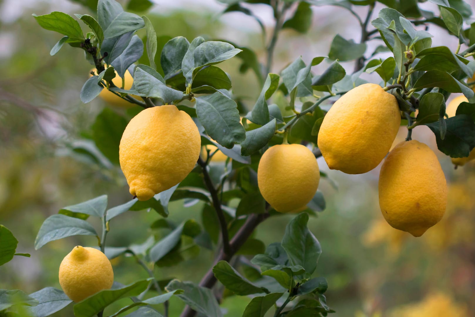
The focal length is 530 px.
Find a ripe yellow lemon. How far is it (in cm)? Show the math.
Pixel: (412, 188)
Edge pixels: (410, 140), (414, 236)
Size in the image = √((414 − 410)² + (236 − 140)²) = 96 px
Physical size ≈ 9.3 cm
Depth = focal length × physical size ÷ size in the image = 530 × 9.3 ÷ 96 = 51.3 cm
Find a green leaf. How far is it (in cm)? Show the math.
Pixel: (62, 229)
Edge pixels: (38, 233), (92, 226)
Size in the image = √((92 − 38)² + (233 − 226)²) = 54 px
Physical size ≈ 5.9 cm
Depth = focal length × physical size ÷ size in the image = 530 × 5.9 ÷ 54 = 57.9 cm
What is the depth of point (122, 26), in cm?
52.0
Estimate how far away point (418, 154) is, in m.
0.528
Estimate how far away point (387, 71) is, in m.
0.542
